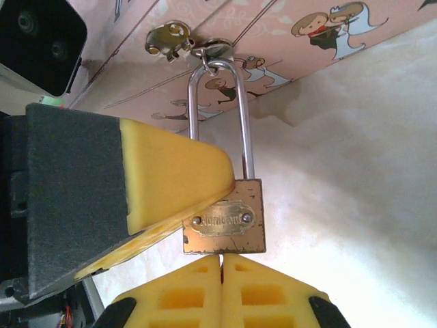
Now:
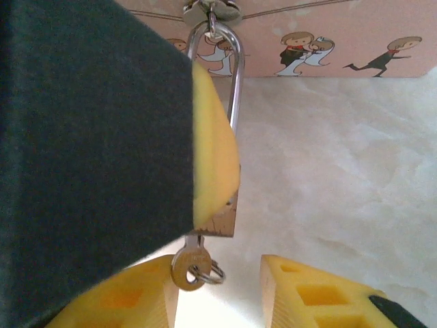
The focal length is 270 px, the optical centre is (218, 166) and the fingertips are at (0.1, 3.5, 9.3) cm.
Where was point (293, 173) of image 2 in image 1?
[386, 161]
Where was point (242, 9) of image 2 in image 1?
[227, 39]
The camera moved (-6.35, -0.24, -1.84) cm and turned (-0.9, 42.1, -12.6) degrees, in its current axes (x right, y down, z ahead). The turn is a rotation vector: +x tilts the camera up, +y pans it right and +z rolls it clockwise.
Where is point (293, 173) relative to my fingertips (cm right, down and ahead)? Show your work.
Match in image 1: (386, 161)
Lens distortion: small
With the camera's turn undone = (386, 161) rotated by (0.9, -42.1, 12.6) degrees = (169, 169)
Parallax in x = 169 - 293 = -124 px
Pixels from centre = 169 - 218 = -49 px
Depth = (focal length * move right - pixels from centre * move ahead) / parallax = (270 * (-6.35) - (-49) * (-1.84)) / (-124) = (-1714.5 - 90.16) / (-124) = -1804.66 / (-124) = 14.6 cm
Right of the camera = (x - centre x) * depth / focal length = (293 - 218) * 14.6 / 270 = 4.1 cm
Down from the camera = (y - centre y) * depth / focal length = (173 - 166) * 14.6 / 270 = 0.4 cm
From the fingertips = (right, down, depth) - fingertips = (4.1, 0.4, 14.6) - (0.1, 3.5, 9.3) = (4.0, -3.1, 5.3) cm
Would the fingertips close on that exact spot? no
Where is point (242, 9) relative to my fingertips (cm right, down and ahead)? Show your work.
Match in image 1: (227, 39)
Lens distortion: small
With the camera's turn undone = (227, 39) rotated by (0.9, -42.1, 12.6) degrees = (34, -19)
Parallax in x = 34 - 242 = -208 px
Pixels from centre = 34 - 218 = -184 px
Depth = (focal length * move right - pixels from centre * move ahead) / parallax = (270 * (-6.35) - (-184) * (-1.84)) / (-208) = (-1714.5 - 338.56) / (-208) = -2053.06 / (-208) = 9.9 cm
Right of the camera = (x - centre x) * depth / focal length = (242 - 218) * 9.9 / 270 = 0.9 cm
Down from the camera = (y - centre y) * depth / focal length = (9 - 166) * 9.9 / 270 = -5.8 cm
From the fingertips = (right, down, depth) - fingertips = (0.9, -5.8, 9.9) - (0.1, 3.5, 9.3) = (0.8, -9.3, 0.6) cm
Would the fingertips close on that exact spot? no
